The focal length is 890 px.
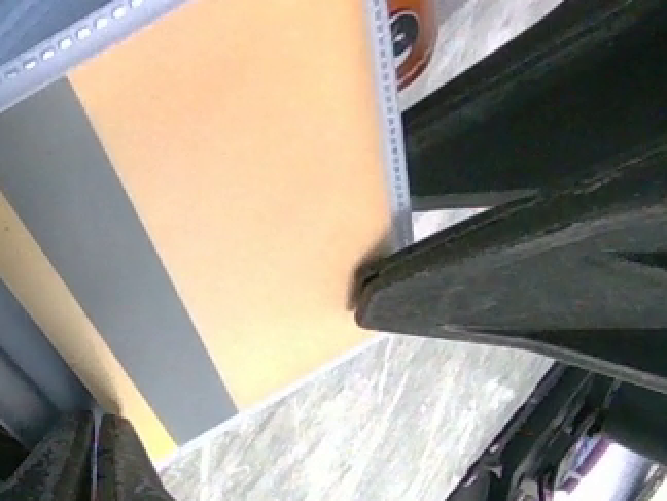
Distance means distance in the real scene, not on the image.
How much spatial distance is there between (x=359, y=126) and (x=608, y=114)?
5.6 centimetres

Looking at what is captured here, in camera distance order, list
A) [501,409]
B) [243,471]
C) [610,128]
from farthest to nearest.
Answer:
[501,409], [243,471], [610,128]

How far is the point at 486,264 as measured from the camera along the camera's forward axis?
5.49 inches

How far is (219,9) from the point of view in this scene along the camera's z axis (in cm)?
10.1

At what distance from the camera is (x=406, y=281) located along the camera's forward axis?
0.470 ft

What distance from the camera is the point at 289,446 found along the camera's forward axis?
8.91 inches

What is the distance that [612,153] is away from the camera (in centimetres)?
17.0

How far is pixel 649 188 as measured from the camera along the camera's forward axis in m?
0.131

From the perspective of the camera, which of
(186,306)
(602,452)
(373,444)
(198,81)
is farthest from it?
(602,452)

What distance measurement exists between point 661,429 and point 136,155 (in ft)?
1.272

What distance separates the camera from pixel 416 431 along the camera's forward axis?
306 millimetres

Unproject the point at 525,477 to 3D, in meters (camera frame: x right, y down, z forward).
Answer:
(0.085, 0.104, 0.428)

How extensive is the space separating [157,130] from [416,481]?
0.815ft

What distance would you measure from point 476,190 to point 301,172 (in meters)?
0.054

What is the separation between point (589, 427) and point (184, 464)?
1.054 feet

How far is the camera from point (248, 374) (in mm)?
151

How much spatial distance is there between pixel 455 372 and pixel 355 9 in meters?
0.215

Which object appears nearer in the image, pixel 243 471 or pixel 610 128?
pixel 610 128

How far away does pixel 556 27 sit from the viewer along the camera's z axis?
0.504 feet

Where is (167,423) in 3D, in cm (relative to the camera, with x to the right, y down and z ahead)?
(-2.8, 3.0, 15.0)

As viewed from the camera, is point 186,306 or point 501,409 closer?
point 186,306

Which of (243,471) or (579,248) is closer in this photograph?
(579,248)

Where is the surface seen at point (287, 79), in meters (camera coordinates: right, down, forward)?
(-0.006, -0.021, 0.113)
